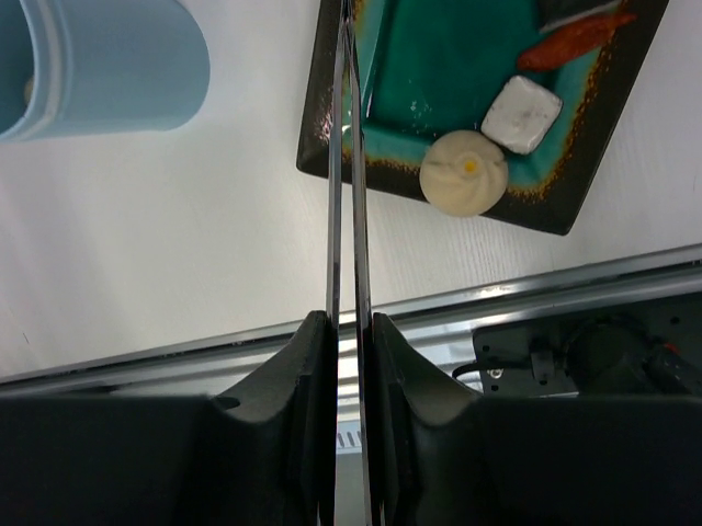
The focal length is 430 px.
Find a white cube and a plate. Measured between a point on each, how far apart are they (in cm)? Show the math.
White cube: at (520, 117), depth ≈ 27.5 cm
Plate: at (437, 60), depth ≈ 29.5 cm
Gap in the image plane ≈ 6.8 cm
Depth gap = 29.5 − 27.5 = 2.0 cm
Straight-line distance = √(gap in the image plane² + depth gap²) = √(6.8² + 2.0²) = 7.1 cm
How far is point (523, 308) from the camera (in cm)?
35.2
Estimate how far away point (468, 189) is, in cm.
27.9
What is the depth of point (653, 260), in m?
0.32
